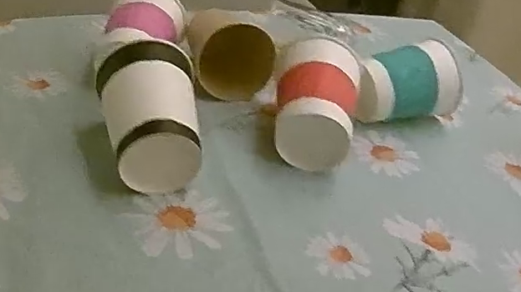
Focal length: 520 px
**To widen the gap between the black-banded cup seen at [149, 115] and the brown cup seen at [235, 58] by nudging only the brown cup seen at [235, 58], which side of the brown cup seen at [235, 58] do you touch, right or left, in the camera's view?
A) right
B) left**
B) left

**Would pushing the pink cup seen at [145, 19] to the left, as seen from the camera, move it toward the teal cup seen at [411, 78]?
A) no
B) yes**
A) no

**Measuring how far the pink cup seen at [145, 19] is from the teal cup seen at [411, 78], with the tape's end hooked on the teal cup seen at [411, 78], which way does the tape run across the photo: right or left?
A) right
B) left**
B) left

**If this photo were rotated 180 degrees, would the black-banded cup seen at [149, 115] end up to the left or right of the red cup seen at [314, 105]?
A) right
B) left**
A) right

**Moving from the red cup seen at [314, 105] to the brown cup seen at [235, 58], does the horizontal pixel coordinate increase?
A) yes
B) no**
B) no

